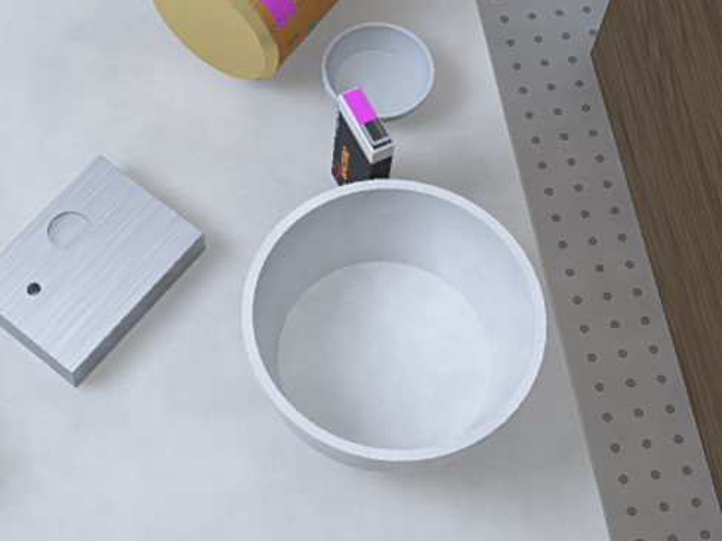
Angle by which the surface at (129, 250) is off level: 0 deg
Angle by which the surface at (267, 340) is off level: 74 deg
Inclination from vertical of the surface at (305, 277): 20 deg
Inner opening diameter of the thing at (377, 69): 2 inches
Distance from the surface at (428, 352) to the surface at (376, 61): 6 inches
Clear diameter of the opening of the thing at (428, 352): 4 inches
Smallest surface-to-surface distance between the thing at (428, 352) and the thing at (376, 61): 2 inches
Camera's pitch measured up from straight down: 25 deg
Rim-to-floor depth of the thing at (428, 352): 2 inches
